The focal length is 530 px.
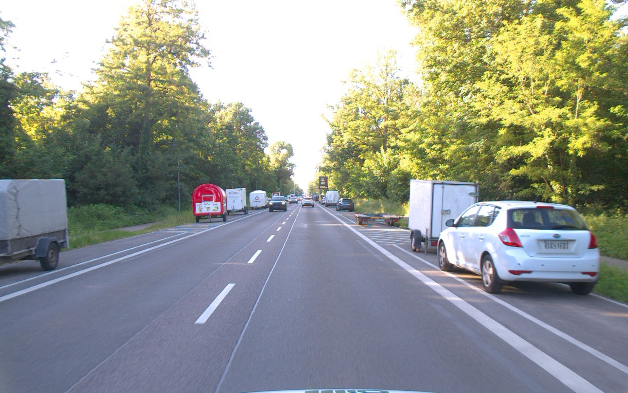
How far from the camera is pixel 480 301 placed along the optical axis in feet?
26.3

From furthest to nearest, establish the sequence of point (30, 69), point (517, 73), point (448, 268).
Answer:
point (517, 73) > point (30, 69) > point (448, 268)

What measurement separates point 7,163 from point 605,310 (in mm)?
27084

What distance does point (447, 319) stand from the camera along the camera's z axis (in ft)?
22.2

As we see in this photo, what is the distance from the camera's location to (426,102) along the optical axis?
43672mm

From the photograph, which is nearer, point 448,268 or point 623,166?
point 448,268

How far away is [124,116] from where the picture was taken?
1788 inches

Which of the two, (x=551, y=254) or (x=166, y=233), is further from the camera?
(x=166, y=233)

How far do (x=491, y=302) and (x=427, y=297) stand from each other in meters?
0.96

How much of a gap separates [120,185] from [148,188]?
21.7ft

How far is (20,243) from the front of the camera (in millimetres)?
11130

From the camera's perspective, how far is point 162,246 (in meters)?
17.7

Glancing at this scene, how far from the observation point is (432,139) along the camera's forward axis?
127ft

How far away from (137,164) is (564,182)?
110 feet

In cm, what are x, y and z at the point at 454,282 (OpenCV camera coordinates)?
(252, 159, 987)

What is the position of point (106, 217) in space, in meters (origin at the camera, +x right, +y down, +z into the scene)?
(-13.08, 1.41, 32.53)

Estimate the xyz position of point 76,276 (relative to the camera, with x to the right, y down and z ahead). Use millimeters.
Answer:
(-5021, 1638, 10936)

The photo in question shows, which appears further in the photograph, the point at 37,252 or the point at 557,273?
the point at 37,252

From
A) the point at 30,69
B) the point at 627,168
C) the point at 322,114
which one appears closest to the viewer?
the point at 30,69

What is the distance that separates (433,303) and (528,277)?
5.43 ft

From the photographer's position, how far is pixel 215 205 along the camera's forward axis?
35.2m

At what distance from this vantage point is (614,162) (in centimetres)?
2998

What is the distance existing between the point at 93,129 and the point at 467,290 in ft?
145
